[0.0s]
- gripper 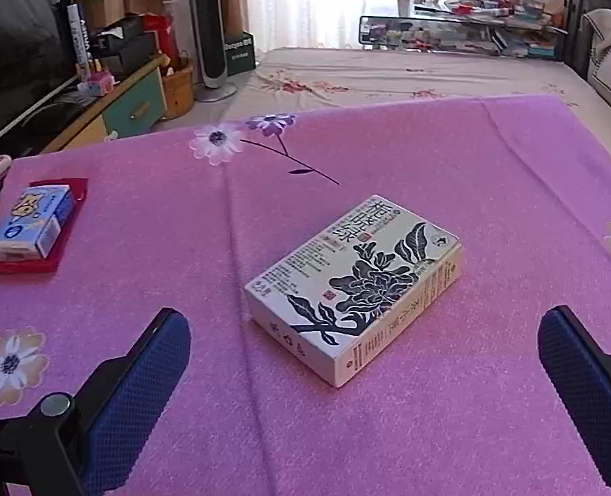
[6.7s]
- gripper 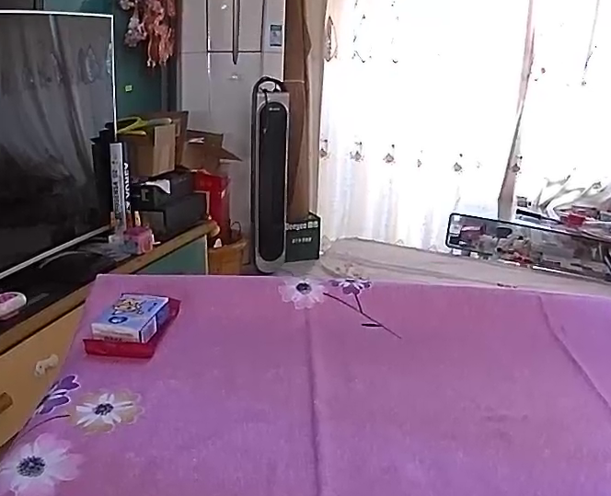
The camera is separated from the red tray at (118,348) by 48.4 centimeters.
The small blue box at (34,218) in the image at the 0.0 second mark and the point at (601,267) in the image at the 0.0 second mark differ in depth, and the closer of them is the point at (601,267) in the image at the 0.0 second mark.
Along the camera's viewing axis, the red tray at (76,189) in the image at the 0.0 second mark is 35.4 centimeters out.
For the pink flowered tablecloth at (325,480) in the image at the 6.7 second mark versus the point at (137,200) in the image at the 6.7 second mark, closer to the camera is the pink flowered tablecloth at (325,480) in the image at the 6.7 second mark.
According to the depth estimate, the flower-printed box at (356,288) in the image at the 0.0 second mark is 22.7 centimeters from the camera.
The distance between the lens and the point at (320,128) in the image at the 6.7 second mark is 302.4 centimeters.
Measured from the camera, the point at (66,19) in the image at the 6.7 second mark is 172.1 centimeters away.
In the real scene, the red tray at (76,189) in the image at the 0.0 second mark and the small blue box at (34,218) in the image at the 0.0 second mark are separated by 6.4 centimeters, point to point.
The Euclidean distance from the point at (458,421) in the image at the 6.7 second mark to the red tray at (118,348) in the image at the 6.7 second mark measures 30.0 centimeters.
